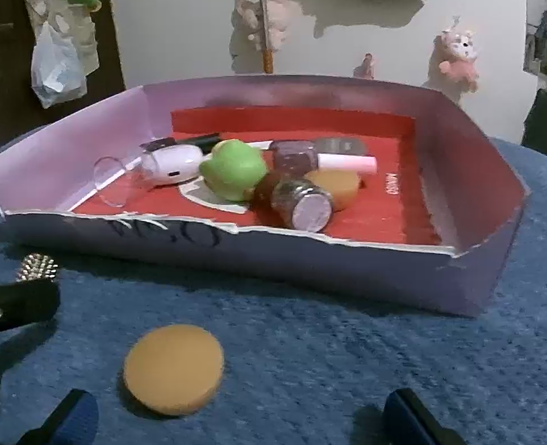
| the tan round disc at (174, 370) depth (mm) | 109 |
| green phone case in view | no |
